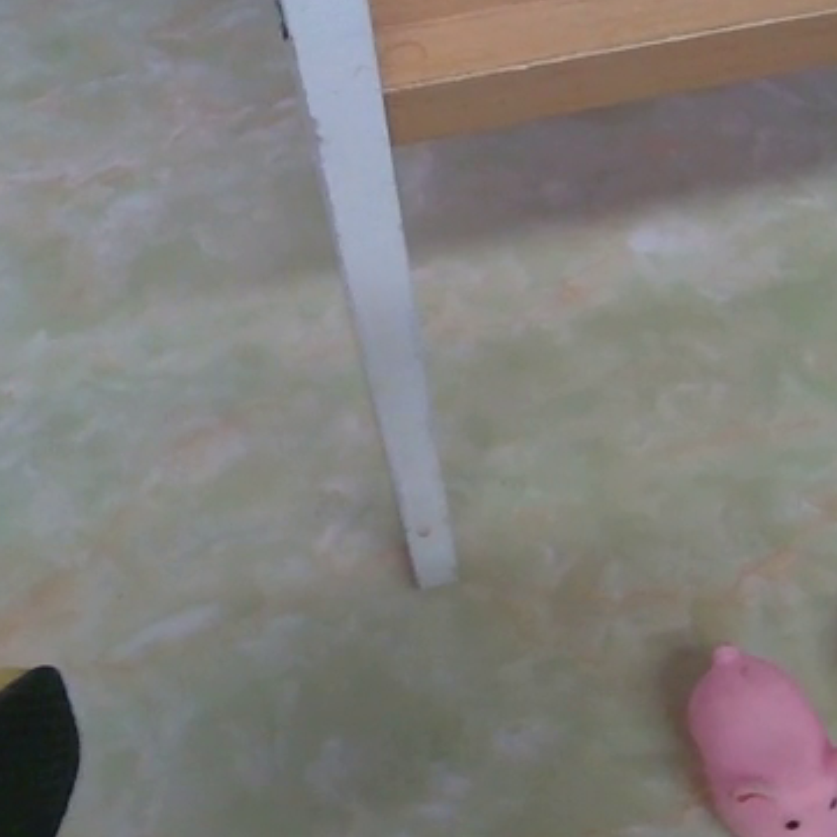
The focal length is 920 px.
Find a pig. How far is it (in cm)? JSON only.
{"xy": [775, 770], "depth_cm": 20.8}
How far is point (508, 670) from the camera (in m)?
0.249
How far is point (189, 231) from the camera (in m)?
0.360
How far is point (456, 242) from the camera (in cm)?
35.3
